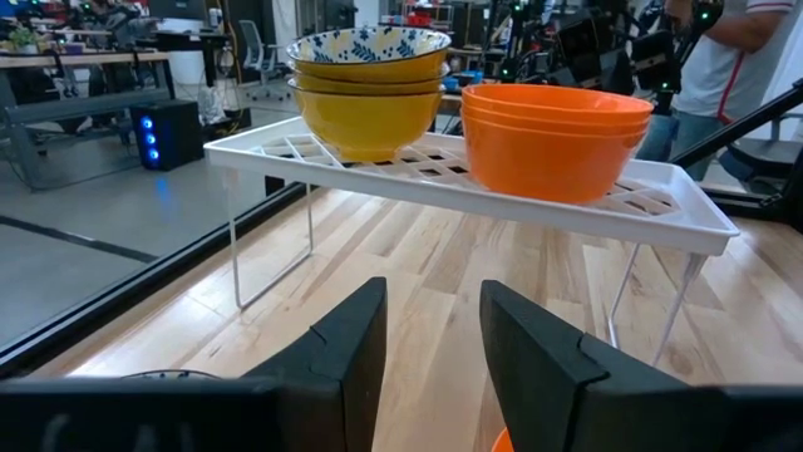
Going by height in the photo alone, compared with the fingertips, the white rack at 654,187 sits higher.
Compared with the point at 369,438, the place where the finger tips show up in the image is higher.
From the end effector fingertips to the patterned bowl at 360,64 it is 199 mm.
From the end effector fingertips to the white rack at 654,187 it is 269 mm.
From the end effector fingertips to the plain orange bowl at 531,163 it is 156 mm.
